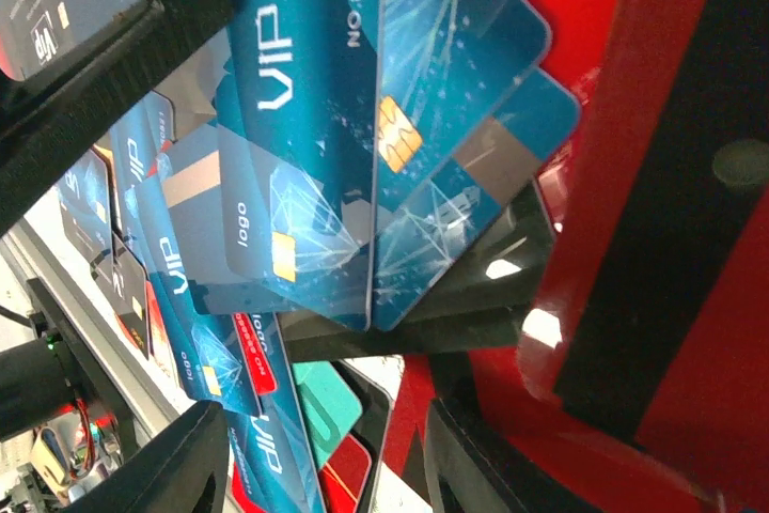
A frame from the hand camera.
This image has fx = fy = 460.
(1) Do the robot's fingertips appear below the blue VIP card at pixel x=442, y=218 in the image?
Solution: yes
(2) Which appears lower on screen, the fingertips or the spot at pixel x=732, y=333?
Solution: the fingertips
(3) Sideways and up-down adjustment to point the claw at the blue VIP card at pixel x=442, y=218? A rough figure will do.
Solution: right 18 mm, then up 45 mm
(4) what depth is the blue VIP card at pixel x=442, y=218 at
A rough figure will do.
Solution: 76 mm
